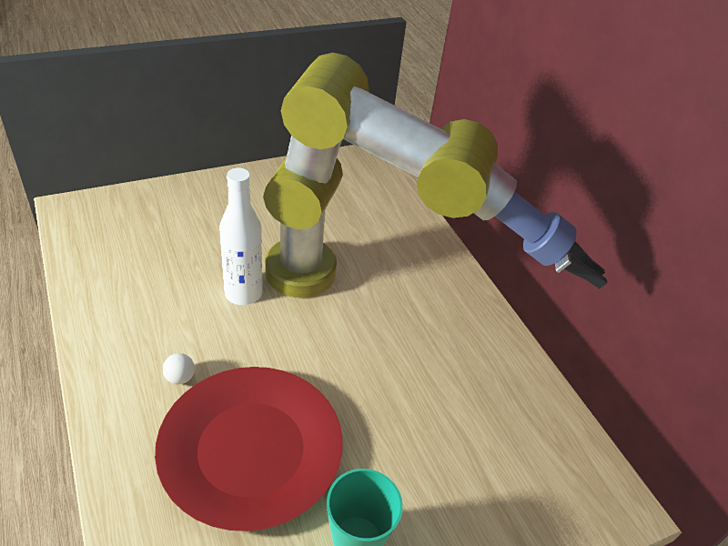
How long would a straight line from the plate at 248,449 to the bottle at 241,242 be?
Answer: roughly 11.3 inches
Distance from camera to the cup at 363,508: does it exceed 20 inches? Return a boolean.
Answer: true
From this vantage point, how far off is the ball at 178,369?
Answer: roughly 35.9 inches
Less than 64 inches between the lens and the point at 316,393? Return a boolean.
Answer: true
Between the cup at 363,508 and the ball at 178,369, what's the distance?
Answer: roughly 12.3 inches
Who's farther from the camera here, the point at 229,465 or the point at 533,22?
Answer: the point at 533,22
